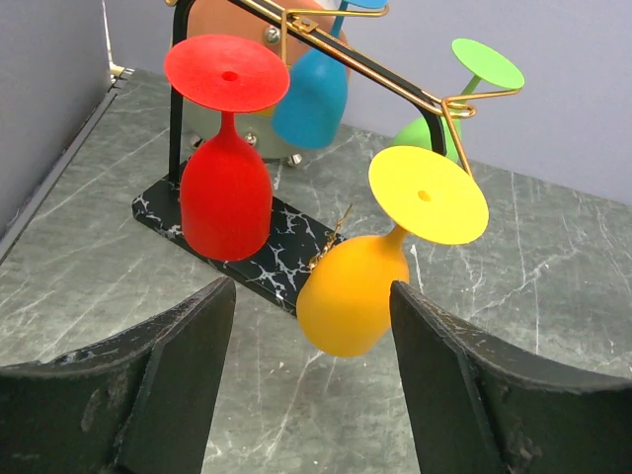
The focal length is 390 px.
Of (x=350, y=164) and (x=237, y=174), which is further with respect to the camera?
(x=350, y=164)

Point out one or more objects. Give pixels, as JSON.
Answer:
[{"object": "blue wine glass", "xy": [311, 99]}, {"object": "red plastic wine glass", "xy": [225, 202]}, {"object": "yellow-orange plastic wine glass", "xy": [351, 290]}]

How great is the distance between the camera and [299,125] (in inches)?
17.58

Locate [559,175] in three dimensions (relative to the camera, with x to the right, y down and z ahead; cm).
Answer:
(53.5, -14.1, 83.7)

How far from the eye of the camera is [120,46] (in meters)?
0.655

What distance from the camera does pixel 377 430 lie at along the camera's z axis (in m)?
0.412

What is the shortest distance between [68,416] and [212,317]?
66 millimetres

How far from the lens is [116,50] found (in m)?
0.661

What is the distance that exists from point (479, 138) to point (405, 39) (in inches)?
10.36

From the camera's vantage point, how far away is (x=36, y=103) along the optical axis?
0.480 meters

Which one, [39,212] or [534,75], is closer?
[39,212]

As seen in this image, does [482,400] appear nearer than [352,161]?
Yes

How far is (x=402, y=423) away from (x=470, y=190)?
30.1 centimetres

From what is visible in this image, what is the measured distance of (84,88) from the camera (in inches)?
23.48

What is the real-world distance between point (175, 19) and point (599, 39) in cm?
65.3

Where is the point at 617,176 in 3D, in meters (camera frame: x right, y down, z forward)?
(0.658, -0.138, 0.831)

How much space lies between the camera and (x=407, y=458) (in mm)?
402

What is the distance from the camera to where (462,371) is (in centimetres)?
7.7
